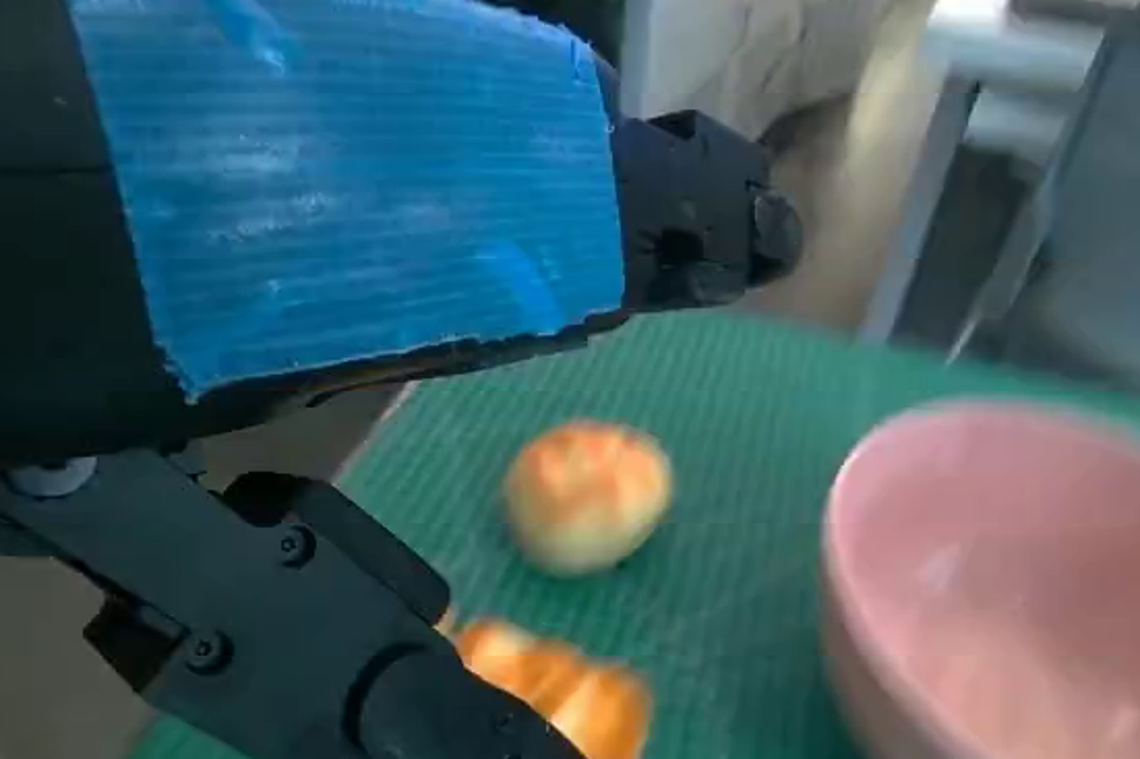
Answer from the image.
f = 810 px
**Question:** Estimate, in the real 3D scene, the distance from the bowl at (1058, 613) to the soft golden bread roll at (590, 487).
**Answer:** 0.220 m

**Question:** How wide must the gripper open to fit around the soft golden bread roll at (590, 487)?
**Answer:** 0.078 m

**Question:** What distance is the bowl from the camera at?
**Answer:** 0.366 m

